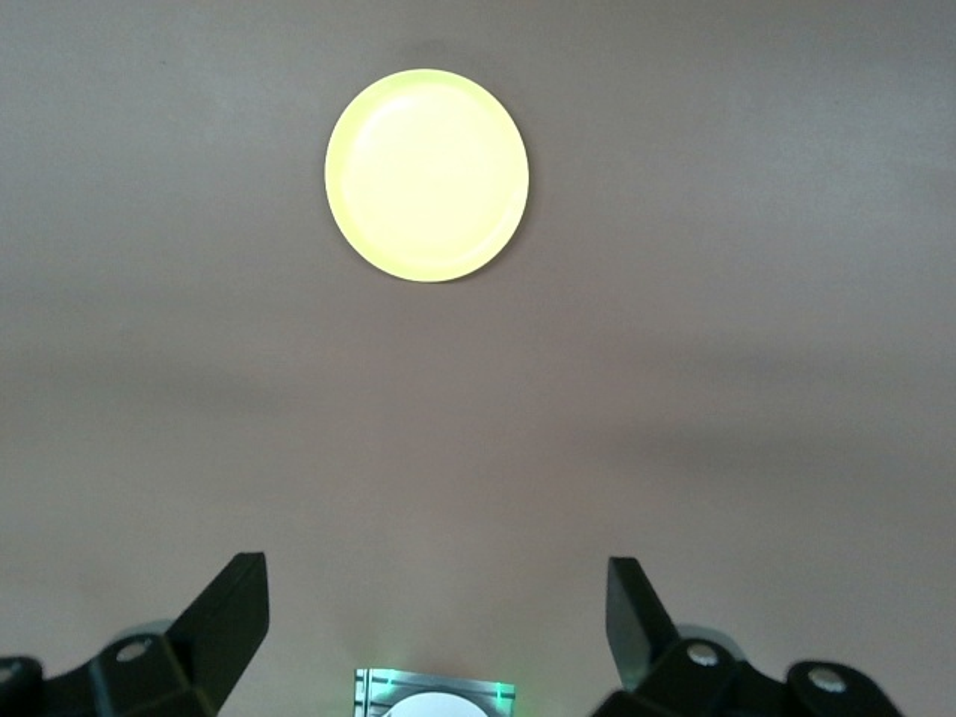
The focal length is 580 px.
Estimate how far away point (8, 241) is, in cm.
57.7
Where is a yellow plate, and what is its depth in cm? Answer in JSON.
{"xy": [426, 160], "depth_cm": 53.2}
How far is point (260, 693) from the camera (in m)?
0.715
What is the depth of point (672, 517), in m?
0.622
